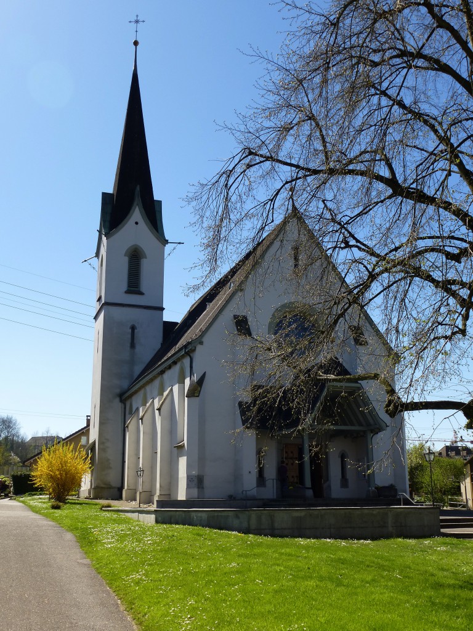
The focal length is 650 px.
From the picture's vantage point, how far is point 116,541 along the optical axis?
14211 millimetres

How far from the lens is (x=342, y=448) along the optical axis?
25.8 m

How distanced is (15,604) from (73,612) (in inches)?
38.6

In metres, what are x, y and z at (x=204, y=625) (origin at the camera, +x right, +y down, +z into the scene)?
(-0.38, 3.68, 7.73)

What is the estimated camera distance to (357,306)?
10195mm

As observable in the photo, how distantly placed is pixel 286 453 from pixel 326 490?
6.82 ft

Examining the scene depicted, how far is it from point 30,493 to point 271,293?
27482 mm

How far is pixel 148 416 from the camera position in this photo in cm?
3112

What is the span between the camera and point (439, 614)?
8422 mm

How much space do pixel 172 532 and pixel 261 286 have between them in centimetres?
749

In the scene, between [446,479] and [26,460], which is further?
[26,460]

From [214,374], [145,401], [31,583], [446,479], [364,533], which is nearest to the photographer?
[31,583]

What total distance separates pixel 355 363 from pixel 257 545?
13398 mm

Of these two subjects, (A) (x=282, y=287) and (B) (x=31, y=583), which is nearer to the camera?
(B) (x=31, y=583)

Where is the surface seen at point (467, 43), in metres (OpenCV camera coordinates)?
(3.21, -3.77, 9.02)

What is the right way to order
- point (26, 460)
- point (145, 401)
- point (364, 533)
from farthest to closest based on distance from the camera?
point (26, 460) → point (145, 401) → point (364, 533)

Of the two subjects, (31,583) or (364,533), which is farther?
(364,533)

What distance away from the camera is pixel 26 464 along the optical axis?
7388 centimetres

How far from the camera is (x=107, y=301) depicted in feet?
126

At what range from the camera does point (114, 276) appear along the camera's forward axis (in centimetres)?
3906

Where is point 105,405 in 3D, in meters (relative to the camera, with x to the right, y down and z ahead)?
(-7.68, 5.27, 37.97)

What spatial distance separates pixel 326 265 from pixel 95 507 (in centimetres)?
1978

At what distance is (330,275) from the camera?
10062 millimetres
